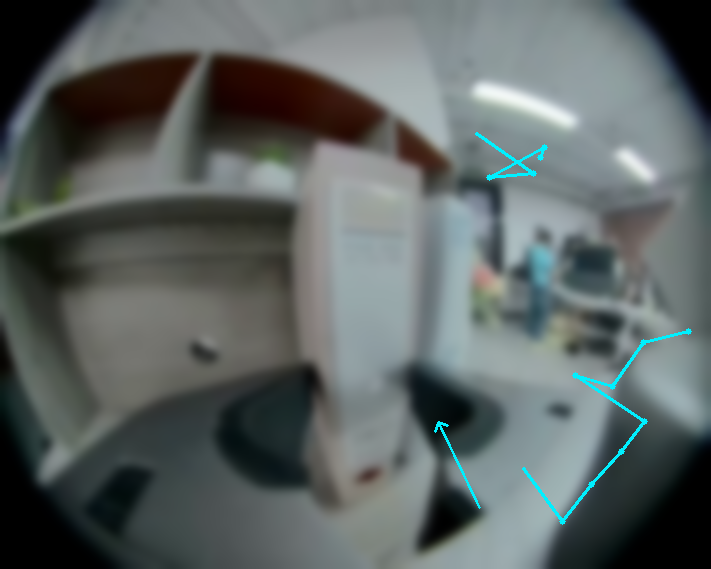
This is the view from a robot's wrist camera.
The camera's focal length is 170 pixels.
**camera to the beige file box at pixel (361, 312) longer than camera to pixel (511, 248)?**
No.

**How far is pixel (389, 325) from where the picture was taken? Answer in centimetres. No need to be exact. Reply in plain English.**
The distance between the lens and pixel (389, 325) is 8 centimetres.

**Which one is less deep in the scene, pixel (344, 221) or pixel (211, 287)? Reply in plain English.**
In the comparison between pixel (344, 221) and pixel (211, 287), the closer to the camera is pixel (344, 221).

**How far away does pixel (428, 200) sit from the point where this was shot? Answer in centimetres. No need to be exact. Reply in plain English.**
The depth at pixel (428, 200) is 12 centimetres.

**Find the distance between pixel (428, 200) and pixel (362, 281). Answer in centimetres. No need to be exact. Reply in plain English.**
Pixel (362, 281) lies at a distance from pixel (428, 200) of about 10 centimetres.

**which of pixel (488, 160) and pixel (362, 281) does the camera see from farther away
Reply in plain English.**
Comparing how far pixel (488, 160) and pixel (362, 281) are from the camera, the farther is pixel (488, 160).

